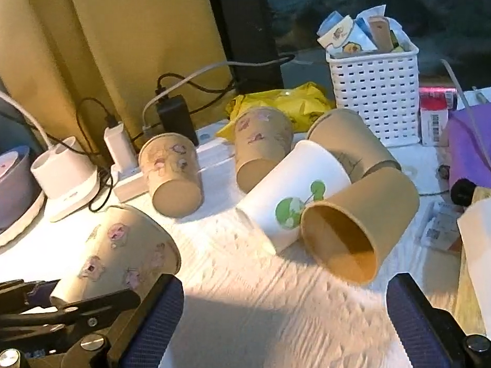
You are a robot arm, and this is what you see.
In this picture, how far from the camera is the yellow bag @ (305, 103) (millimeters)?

372

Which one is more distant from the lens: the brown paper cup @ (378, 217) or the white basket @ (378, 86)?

white basket

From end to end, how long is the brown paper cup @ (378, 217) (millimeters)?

95

